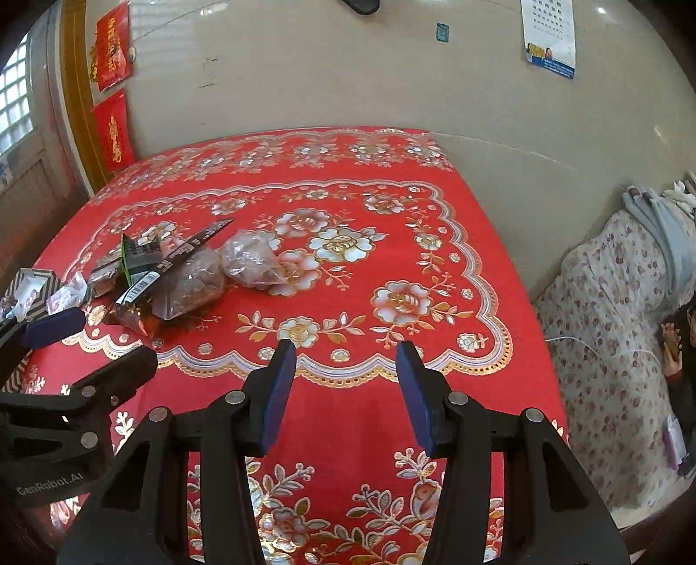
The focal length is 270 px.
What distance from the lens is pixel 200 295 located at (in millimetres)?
187

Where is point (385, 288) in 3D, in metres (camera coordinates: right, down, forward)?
(0.033, 0.004, 0.218)

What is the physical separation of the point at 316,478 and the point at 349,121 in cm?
65.8

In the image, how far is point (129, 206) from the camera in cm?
35.3

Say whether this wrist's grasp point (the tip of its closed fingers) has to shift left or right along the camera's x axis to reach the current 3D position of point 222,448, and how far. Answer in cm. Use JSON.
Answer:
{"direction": "left", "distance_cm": 3.3}

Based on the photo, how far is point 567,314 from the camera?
74.1 centimetres

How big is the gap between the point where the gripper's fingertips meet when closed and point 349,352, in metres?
0.052

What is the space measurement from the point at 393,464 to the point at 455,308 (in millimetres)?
128

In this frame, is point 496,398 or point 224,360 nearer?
point 496,398

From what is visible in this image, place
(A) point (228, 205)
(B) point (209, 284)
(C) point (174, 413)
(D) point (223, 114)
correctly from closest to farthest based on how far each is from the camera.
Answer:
(C) point (174, 413) → (B) point (209, 284) → (A) point (228, 205) → (D) point (223, 114)

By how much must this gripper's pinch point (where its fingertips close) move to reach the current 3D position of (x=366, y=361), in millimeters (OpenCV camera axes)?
(13, 16, 46)

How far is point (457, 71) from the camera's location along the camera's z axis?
43.2cm

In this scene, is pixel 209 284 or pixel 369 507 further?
pixel 209 284

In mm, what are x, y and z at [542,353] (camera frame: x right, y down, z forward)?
(159, 55, 167)

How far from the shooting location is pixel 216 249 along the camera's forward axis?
0.257m

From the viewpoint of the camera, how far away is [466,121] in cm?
52.2

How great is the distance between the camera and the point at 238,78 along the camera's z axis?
0.461m

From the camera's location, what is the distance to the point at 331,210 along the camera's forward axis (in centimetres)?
30.0

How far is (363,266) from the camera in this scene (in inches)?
9.31

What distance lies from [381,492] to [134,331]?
0.236m

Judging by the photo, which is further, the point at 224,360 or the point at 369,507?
the point at 224,360

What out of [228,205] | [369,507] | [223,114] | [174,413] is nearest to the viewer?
[369,507]

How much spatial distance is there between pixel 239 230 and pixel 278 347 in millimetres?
211

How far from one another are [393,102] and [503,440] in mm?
655

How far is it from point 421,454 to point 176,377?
17.6 cm

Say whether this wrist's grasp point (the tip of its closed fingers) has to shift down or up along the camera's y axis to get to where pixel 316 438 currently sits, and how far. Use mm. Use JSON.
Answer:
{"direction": "down", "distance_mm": 56}

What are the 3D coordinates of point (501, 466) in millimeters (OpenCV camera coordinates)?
(99, 115, 117)
